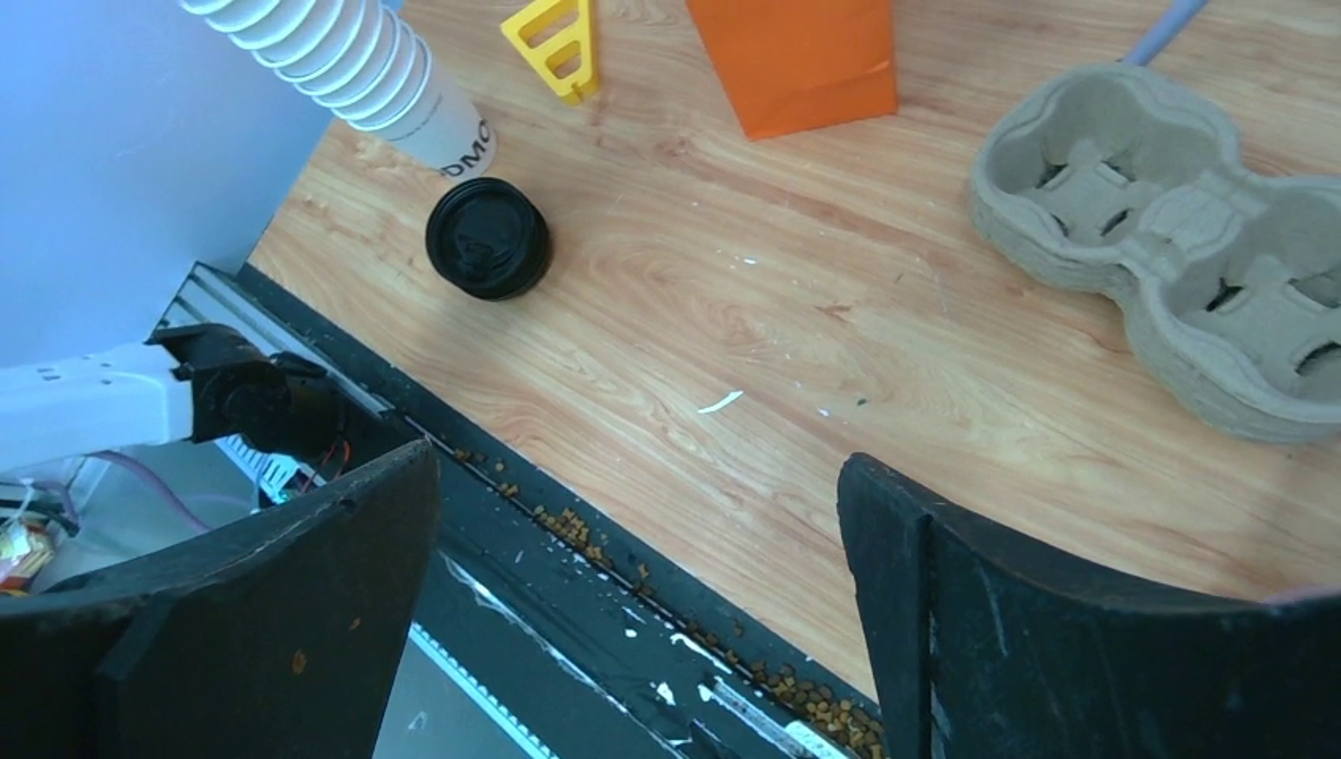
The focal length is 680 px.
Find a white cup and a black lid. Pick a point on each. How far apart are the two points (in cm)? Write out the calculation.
White cup: at (347, 94), depth ≈ 49.3 cm
Black lid: at (486, 237), depth ≈ 54.7 cm
Gap in the image plane ≈ 13.0 cm
Depth gap = 54.7 − 49.3 = 5.4 cm
Total distance = √(gap in the image plane² + depth gap²) = √(13.0² + 5.4²) = 14.1 cm
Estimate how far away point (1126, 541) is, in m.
0.37
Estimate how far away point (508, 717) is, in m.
0.47
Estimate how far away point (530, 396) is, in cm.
53.9
